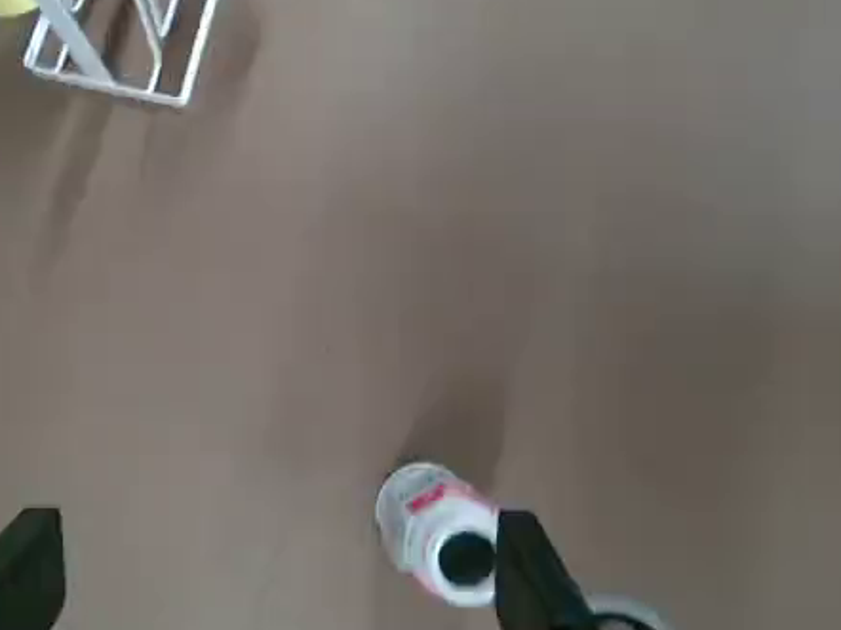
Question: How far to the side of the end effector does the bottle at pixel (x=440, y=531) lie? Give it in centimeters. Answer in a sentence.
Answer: The left-right offset of the bottle at pixel (x=440, y=531) with respect to the end effector is 5.9 centimeters right.

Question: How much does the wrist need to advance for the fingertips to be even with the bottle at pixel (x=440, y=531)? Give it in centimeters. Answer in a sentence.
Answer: Measured along the approach axis, the fingertips are short of the bottle at pixel (x=440, y=531) by 17.7 centimeters.

